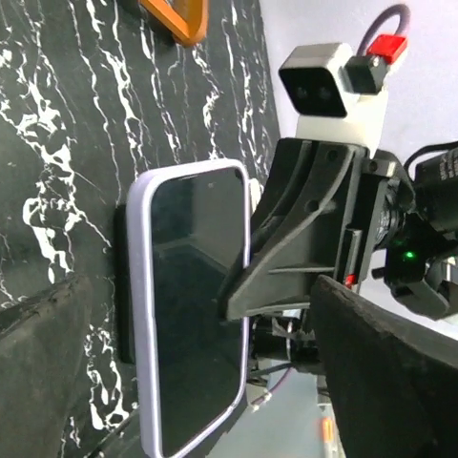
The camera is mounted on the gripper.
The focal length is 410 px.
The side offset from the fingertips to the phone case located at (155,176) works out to 18 millimetres left.
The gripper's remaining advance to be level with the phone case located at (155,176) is 41 millimetres.
